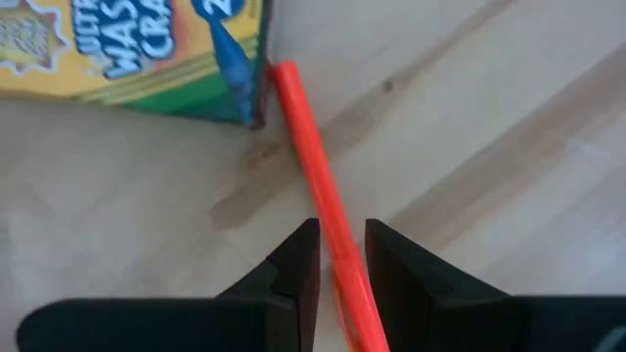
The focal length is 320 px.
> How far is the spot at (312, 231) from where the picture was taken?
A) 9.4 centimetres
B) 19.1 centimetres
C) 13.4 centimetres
A
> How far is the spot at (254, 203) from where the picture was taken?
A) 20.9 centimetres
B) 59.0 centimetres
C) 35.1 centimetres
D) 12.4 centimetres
D
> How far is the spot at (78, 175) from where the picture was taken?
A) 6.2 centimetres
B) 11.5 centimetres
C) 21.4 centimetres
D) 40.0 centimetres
B
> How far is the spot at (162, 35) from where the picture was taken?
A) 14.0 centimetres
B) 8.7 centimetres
B
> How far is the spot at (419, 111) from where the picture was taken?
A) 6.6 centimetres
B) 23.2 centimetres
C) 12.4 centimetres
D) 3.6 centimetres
C
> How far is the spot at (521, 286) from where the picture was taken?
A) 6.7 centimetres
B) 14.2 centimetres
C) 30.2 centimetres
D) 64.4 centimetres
B
